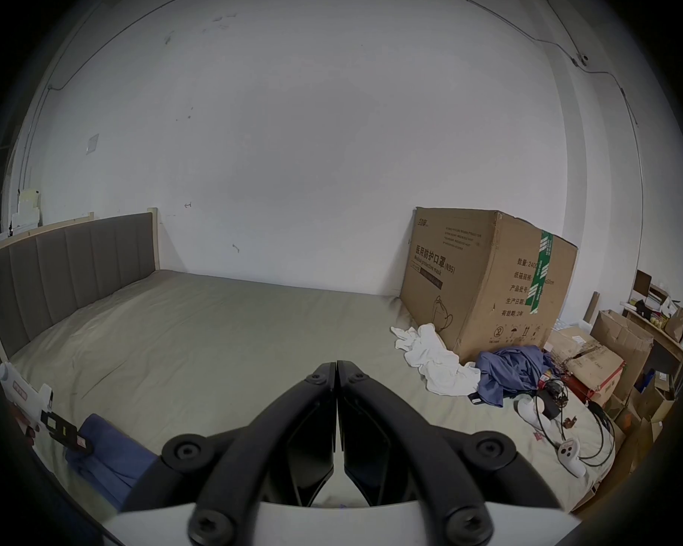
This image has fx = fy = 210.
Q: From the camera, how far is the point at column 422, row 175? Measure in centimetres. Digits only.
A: 98
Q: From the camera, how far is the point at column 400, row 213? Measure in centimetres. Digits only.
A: 104
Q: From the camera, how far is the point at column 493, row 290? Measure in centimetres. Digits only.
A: 51
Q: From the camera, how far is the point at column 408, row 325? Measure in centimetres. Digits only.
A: 84
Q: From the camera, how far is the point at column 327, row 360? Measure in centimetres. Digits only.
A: 58
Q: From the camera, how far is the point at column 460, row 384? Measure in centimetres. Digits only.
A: 47
